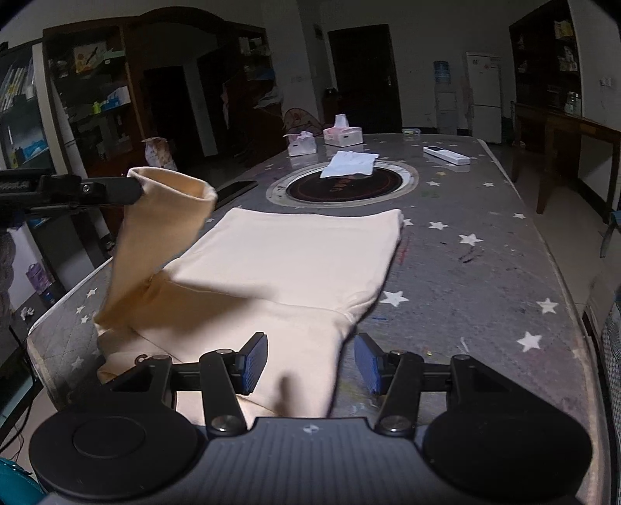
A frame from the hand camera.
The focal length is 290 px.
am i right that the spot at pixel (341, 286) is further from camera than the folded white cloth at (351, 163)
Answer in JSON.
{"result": false}

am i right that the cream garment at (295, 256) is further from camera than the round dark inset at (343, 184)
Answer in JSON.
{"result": false}

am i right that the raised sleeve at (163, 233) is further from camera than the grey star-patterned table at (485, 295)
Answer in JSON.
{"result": false}

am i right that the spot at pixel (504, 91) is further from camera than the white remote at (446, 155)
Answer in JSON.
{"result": true}

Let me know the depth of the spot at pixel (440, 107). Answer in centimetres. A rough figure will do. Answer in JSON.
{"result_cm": 373}

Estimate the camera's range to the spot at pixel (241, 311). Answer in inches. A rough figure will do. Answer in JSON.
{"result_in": 10}

